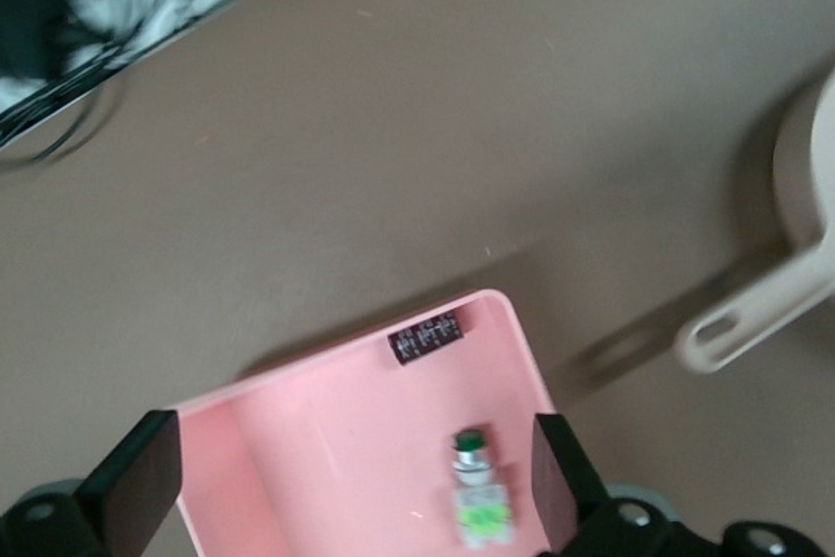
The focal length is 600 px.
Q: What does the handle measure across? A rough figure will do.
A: about 0.04 meters
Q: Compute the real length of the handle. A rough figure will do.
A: about 0.12 meters
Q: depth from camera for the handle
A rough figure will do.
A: about 0.41 meters
